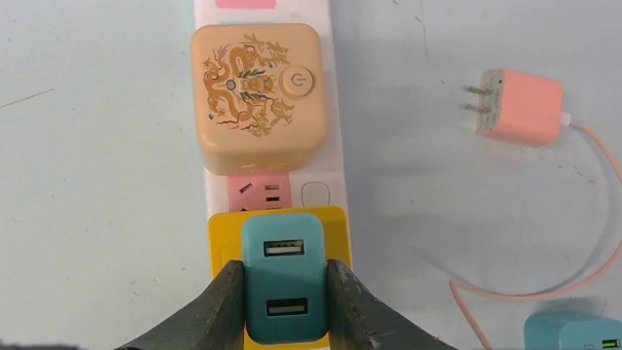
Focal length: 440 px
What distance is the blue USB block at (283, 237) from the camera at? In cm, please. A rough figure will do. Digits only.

14

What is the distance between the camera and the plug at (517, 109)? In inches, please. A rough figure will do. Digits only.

11

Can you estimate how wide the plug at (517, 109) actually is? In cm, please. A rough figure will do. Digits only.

5

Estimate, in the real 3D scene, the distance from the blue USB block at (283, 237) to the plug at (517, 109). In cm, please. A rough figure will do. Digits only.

21

